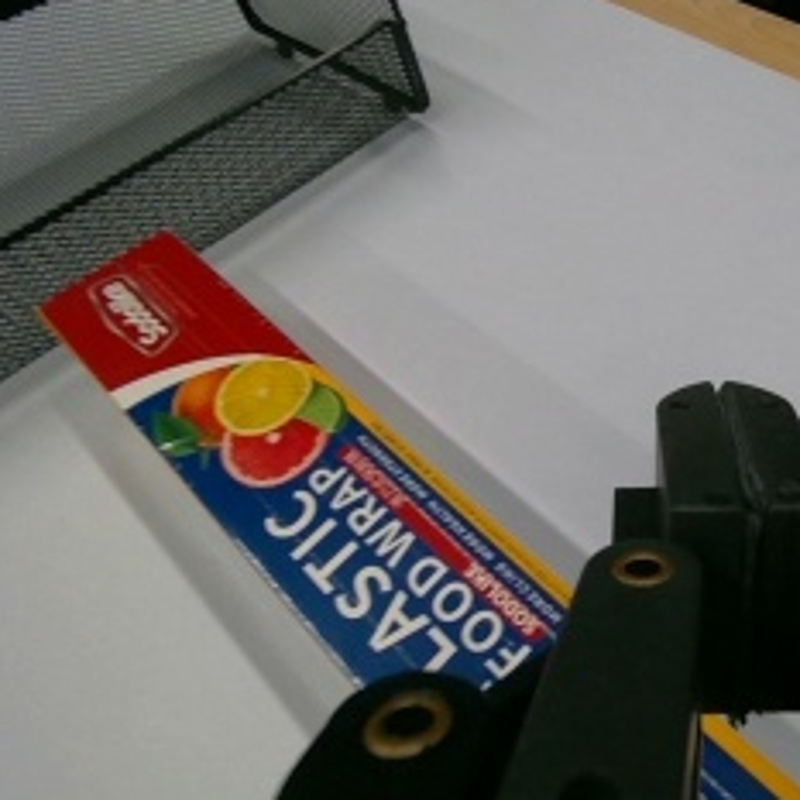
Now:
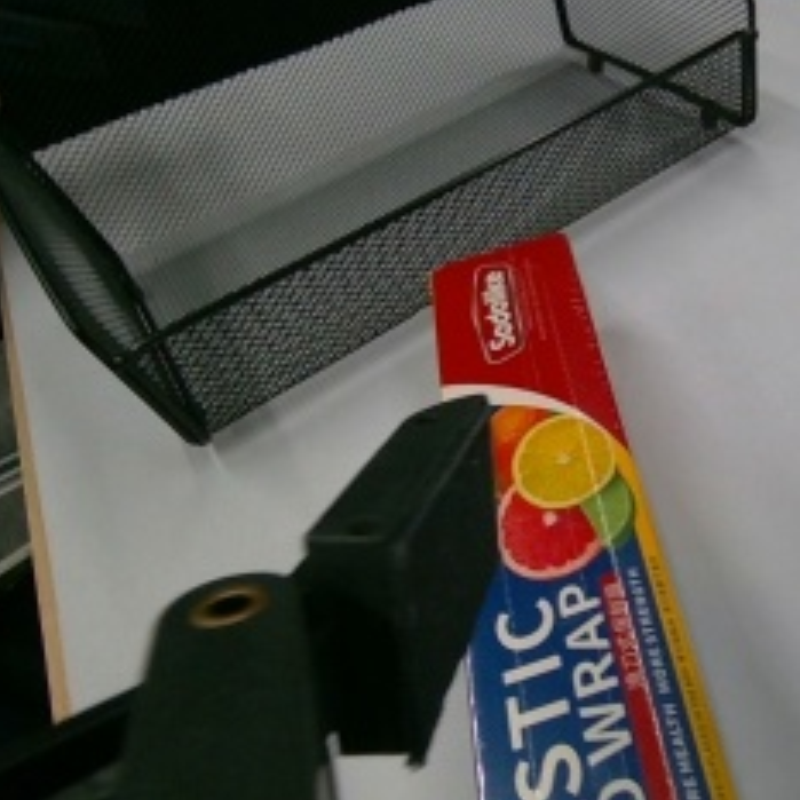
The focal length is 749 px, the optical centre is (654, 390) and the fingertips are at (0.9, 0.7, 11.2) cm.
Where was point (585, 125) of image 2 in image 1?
[250, 116]
